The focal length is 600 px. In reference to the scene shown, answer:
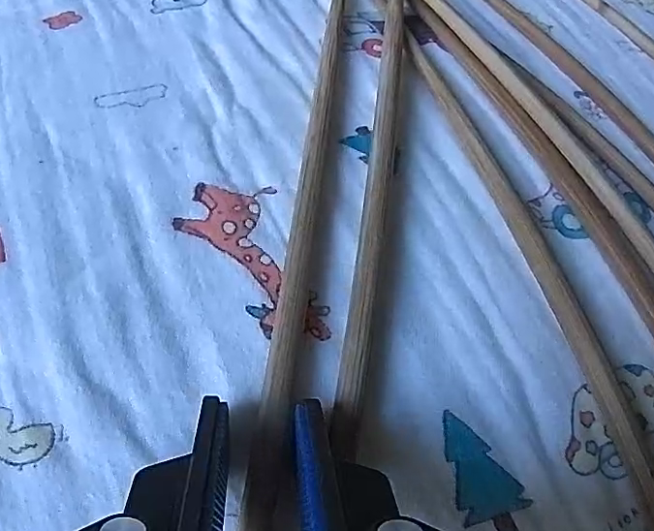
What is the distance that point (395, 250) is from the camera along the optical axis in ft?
0.511

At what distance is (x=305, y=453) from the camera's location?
0.101 m

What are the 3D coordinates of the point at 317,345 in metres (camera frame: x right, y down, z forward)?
(-0.002, 0.019, 0.139)

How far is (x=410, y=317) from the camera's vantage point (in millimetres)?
146

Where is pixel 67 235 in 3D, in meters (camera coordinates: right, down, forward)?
(-0.066, -0.008, 0.142)

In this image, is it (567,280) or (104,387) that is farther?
(567,280)

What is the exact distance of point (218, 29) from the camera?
19.4cm

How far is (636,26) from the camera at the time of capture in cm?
24.2

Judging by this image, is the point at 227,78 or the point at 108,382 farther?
the point at 227,78

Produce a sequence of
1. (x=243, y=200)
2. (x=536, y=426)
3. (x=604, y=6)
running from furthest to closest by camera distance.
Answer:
(x=604, y=6)
(x=243, y=200)
(x=536, y=426)

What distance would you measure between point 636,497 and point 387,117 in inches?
5.03

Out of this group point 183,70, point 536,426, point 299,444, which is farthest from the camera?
point 183,70

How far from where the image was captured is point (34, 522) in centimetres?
10.5

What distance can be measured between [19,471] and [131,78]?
123 millimetres

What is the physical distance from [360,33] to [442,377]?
127 mm

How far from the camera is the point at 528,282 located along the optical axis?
15.7cm

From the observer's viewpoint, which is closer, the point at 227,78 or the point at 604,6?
the point at 227,78

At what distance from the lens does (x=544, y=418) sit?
13.7 centimetres

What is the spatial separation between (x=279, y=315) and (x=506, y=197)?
7.5 centimetres

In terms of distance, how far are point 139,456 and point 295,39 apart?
0.145 m

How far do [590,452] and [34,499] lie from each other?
0.425 feet

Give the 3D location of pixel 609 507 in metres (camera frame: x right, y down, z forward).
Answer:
(0.071, 0.058, 0.127)

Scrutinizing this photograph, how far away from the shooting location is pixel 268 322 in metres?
0.140
